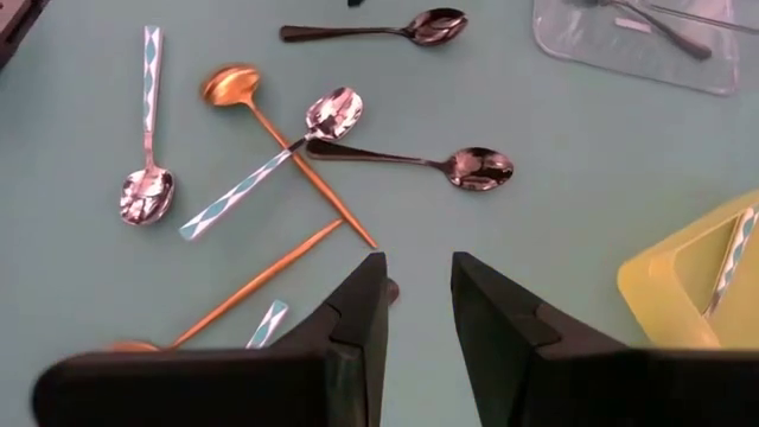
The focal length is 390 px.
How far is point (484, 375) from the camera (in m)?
0.08
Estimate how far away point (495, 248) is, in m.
0.32
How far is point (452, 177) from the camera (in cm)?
32.8
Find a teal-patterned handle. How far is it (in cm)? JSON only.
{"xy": [154, 33], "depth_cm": 32.9}
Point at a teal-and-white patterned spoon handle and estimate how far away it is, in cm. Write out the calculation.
Pixel: (204, 220)
Endpoints: (184, 236), (310, 135)
Size in pixels = √((310 - 184)² + (236 - 135)²) = 161 px
True size ≈ 12.4 cm
Depth = focal length · true size / size in pixels = 390 · 12.4 / 161 = 30.0 cm
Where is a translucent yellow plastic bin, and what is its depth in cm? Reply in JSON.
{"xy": [668, 278], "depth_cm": 27.0}
